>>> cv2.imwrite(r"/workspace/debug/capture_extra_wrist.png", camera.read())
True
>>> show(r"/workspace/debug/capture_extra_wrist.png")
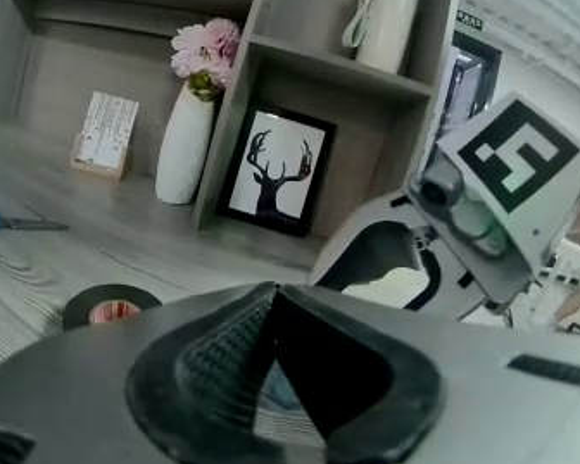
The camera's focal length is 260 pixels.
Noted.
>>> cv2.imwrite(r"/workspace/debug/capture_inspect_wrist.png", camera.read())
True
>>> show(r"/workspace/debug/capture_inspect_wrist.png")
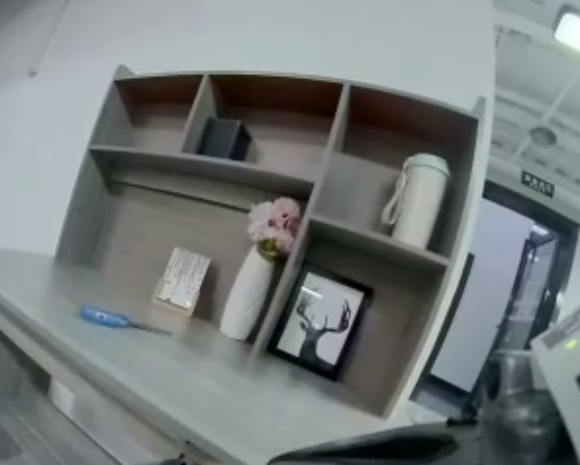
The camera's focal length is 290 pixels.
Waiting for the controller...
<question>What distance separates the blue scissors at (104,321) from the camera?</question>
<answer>~338 mm</answer>
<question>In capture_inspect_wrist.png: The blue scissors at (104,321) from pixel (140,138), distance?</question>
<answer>~666 mm</answer>
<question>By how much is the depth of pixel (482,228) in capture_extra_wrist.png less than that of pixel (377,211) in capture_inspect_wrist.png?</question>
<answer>535 mm</answer>
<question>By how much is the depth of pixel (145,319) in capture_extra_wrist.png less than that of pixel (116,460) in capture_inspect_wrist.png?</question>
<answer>392 mm</answer>
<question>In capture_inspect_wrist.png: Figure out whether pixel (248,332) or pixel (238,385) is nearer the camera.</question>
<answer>pixel (238,385)</answer>
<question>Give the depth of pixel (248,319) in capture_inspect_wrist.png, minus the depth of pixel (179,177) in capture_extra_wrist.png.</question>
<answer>205 mm</answer>
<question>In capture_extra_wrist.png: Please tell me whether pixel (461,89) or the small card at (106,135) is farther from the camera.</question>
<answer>pixel (461,89)</answer>
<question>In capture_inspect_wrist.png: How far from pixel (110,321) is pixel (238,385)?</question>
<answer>~204 mm</answer>
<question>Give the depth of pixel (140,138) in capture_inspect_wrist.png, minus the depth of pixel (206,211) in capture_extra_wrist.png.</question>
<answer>455 mm</answer>
